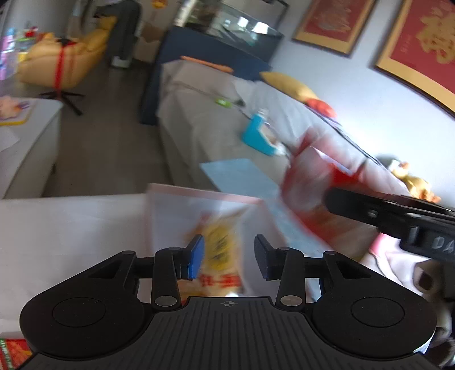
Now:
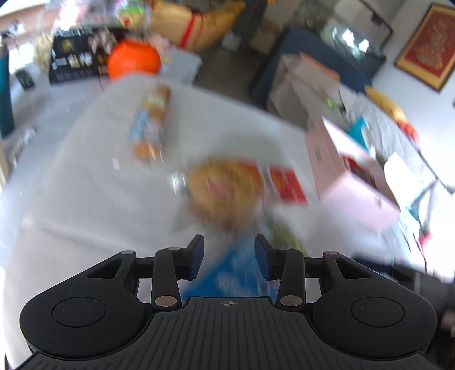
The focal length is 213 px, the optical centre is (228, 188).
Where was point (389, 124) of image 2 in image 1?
[296, 107]
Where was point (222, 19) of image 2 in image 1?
[94, 42]
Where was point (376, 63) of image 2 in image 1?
[273, 42]
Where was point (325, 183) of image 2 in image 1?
hidden
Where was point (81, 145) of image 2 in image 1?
out of view
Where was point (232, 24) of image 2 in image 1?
[105, 43]
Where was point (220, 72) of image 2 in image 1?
[108, 97]
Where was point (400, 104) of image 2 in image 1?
[305, 81]
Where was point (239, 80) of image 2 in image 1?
[129, 100]
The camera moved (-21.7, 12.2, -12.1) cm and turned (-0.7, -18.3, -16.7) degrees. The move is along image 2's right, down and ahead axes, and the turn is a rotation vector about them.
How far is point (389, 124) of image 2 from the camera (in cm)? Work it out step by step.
Same point in image 1: (296, 107)
Lens distortion: too large to triangulate
Depth ~ 113.5 cm
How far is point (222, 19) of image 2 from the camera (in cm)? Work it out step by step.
Same point in image 1: (94, 42)
Lens distortion: too large to triangulate
Depth ~ 137.7 cm
